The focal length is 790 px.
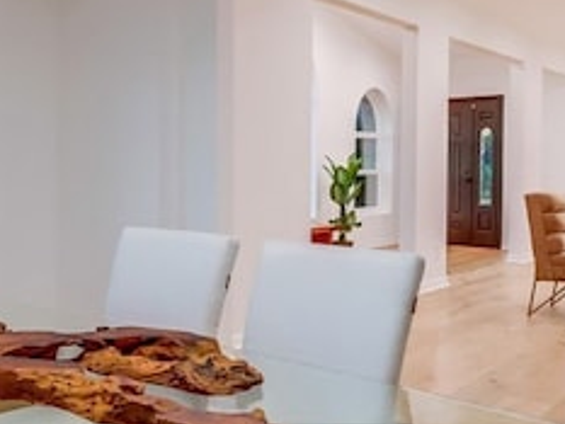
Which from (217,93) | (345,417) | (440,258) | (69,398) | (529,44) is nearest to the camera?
(69,398)

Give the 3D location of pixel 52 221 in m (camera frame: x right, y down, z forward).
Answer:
(-1.21, 0.05, 4.01)

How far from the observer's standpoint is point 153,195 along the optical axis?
148 inches

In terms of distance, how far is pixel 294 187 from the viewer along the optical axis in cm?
514

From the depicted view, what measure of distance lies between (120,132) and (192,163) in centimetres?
40

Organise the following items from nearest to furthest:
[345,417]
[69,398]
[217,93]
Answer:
[69,398] → [345,417] → [217,93]

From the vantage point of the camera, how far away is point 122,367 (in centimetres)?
180

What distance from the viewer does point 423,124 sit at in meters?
6.98

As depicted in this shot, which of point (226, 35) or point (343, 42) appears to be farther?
point (343, 42)

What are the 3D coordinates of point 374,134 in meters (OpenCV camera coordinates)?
(0.99, -0.89, 9.57)

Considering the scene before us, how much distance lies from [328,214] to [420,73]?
2149 millimetres

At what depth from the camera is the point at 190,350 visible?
1970 mm

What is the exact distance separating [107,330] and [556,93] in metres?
9.59

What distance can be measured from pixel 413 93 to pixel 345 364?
492 cm

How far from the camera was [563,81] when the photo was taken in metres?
10.6

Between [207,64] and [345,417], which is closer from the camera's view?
[345,417]

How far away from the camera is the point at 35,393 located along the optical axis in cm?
158

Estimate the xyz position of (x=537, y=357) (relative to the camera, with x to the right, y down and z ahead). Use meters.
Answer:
(1.42, 0.85, 5.01)

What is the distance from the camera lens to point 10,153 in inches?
149

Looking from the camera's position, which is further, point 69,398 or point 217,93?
point 217,93

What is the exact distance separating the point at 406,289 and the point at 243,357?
19.1 inches

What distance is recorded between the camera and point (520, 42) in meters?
8.97

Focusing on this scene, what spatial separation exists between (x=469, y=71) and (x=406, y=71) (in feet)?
14.4
